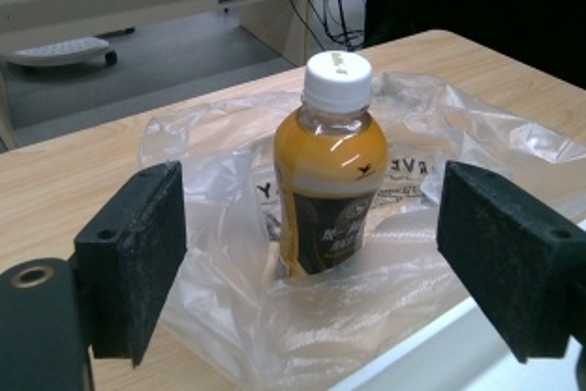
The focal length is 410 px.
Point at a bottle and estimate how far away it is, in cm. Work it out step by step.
Location: (331, 166)
Edges: (275, 163), (387, 163)
Size in the image = 387 - 275 = 112 px
True size: about 5.5 cm
Depth = focal length * true size / size in the image = 410 * 5.5 / 112 = 20.1 cm
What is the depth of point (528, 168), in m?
0.29
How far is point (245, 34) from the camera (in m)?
2.07
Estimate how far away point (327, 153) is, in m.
0.19
